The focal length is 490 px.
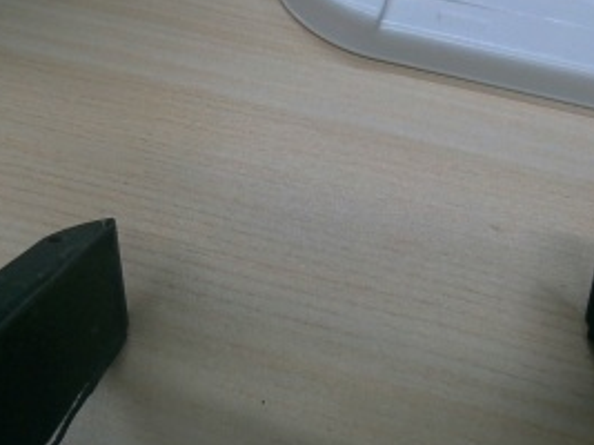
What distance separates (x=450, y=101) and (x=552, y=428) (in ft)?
0.251

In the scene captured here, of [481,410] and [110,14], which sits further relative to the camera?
[110,14]

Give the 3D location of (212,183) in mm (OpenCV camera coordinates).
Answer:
(-19, -9, 112)

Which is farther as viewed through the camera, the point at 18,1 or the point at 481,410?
the point at 18,1

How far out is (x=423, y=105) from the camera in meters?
0.120

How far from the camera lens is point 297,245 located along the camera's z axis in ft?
0.345

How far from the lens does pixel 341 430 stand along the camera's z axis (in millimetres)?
89

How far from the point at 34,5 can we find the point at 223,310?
10.8 cm

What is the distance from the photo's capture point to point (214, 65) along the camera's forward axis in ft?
0.418

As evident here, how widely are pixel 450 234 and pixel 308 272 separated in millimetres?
32

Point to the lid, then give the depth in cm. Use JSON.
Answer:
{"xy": [557, 14], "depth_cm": 12.1}

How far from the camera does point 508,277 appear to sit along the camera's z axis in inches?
3.97

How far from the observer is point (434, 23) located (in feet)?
0.389

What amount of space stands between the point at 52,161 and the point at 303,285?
0.067 metres

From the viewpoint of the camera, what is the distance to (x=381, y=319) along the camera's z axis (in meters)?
0.098

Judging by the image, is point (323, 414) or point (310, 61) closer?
point (323, 414)

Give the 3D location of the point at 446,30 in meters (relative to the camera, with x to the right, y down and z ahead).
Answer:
(0.037, -0.048, 0.118)

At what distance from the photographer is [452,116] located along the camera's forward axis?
4.67 inches
